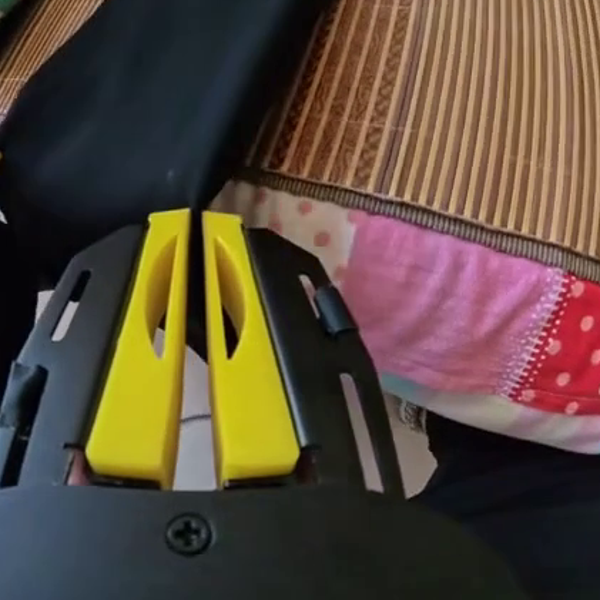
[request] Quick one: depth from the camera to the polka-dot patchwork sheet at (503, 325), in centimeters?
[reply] 20.5 centimeters.
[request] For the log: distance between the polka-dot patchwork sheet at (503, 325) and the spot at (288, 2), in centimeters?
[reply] 22.6 centimeters.
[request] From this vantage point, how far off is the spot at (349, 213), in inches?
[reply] 8.5 inches.
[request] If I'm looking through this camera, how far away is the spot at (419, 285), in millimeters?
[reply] 211 millimeters.
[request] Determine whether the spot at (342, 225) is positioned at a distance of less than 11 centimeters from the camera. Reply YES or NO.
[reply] NO.
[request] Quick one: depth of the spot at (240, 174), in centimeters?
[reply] 23.4 centimeters.
